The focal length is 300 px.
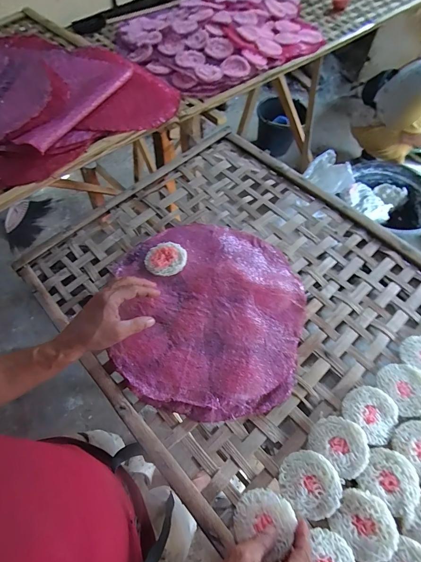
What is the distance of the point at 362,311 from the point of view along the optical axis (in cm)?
54.5

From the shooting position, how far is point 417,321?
0.543 meters

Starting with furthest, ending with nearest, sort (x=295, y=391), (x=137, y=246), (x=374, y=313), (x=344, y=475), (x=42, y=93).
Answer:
(x=42, y=93) > (x=137, y=246) > (x=374, y=313) > (x=295, y=391) > (x=344, y=475)

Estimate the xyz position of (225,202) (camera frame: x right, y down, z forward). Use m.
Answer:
(0.030, -0.166, 0.673)

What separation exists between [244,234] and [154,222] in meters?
0.191

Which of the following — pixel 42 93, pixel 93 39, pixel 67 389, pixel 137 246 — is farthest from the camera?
pixel 67 389

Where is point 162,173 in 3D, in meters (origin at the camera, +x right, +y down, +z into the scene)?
(-0.113, -0.243, 0.709)

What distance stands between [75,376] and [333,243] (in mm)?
1196

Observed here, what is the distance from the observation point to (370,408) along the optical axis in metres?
0.443

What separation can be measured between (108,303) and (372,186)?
181.9 centimetres

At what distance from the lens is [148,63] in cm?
86.9

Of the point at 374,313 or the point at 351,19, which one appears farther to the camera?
the point at 351,19

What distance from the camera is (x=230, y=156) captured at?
74.8cm

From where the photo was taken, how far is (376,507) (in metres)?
0.374

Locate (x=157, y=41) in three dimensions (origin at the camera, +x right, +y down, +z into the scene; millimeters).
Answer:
(-155, -669, 906)

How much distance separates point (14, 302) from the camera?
4.789 feet

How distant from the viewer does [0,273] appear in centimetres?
149.8

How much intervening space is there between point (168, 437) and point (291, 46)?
1072 millimetres

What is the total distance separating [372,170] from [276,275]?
152.4 centimetres

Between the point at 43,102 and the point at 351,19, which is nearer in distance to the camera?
the point at 43,102

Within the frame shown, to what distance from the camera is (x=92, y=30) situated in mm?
1057

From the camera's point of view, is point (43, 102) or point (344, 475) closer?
point (344, 475)

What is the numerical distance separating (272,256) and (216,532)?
450mm
